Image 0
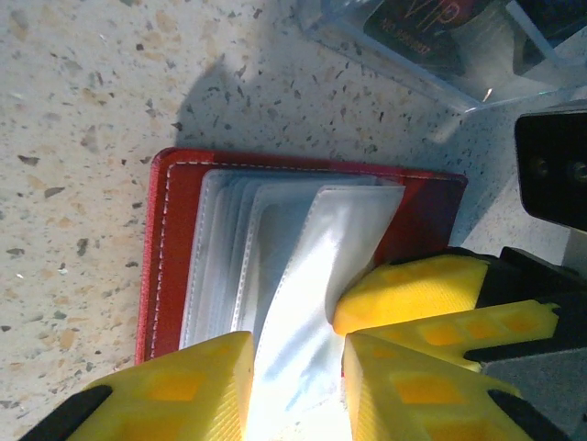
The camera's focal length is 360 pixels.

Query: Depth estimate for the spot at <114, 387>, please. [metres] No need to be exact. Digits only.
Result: 0.06
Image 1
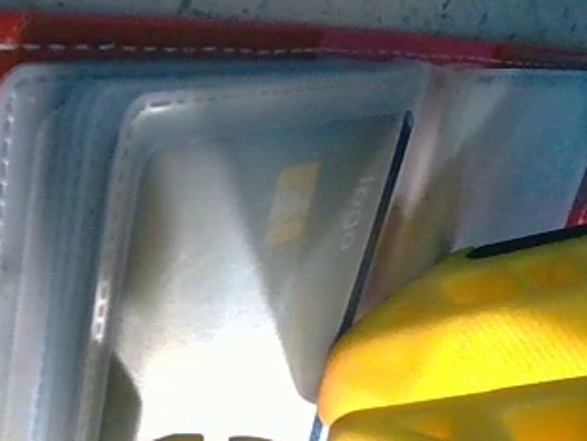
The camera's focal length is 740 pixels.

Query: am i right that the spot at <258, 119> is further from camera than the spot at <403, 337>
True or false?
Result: False
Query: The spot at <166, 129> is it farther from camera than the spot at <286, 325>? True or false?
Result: False
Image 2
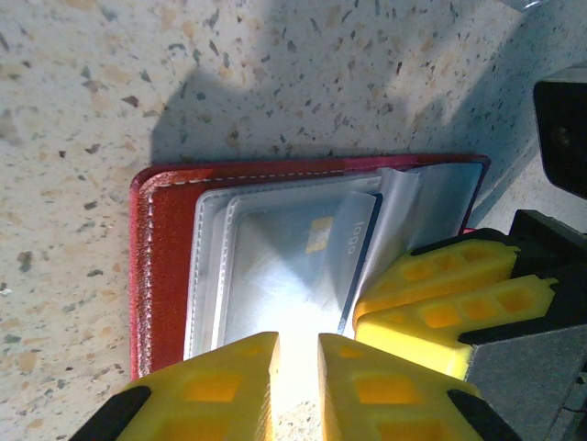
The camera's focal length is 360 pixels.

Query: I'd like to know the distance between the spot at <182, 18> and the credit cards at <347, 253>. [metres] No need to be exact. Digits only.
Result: 0.08
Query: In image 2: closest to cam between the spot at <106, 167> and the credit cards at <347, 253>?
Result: spot at <106, 167>
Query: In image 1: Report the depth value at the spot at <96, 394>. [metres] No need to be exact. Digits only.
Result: 0.09
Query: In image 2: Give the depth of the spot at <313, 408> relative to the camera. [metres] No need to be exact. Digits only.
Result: 0.18
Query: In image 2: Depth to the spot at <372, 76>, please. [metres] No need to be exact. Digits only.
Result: 0.10
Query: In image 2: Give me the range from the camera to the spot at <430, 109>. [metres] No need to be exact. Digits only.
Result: 0.12
